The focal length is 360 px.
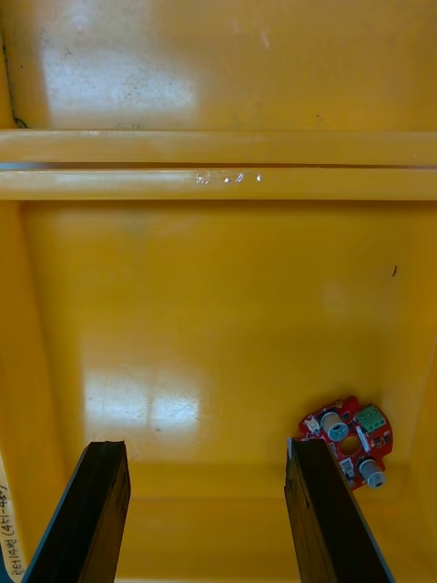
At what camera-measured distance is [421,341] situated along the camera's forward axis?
0.889 ft

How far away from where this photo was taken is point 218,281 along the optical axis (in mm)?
259

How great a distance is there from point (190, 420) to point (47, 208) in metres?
0.198

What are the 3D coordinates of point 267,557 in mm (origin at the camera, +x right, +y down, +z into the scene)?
(46, 219, 282)

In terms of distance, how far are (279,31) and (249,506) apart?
14.42 inches

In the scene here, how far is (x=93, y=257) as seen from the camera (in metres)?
0.255

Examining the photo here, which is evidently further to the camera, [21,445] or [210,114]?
[21,445]

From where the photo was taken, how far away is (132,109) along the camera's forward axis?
0.226m

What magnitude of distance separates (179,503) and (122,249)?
9.30 inches

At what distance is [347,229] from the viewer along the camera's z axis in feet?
0.806

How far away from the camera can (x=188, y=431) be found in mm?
300

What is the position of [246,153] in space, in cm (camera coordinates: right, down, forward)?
(1.7, -6.2, 17.1)

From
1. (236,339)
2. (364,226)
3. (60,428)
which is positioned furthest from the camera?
(60,428)

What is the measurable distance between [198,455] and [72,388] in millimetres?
121

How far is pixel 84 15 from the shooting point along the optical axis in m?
0.210

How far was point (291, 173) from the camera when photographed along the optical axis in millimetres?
173

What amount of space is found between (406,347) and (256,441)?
0.469 feet

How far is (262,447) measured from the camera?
0.996 feet

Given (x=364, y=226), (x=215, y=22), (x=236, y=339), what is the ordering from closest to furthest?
(x=215, y=22) < (x=364, y=226) < (x=236, y=339)

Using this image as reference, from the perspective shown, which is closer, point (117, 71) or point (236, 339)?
point (117, 71)

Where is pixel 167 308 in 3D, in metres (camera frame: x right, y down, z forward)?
(-0.032, 0.019, 0.266)

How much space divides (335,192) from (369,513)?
296 millimetres

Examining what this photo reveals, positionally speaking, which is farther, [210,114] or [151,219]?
[151,219]
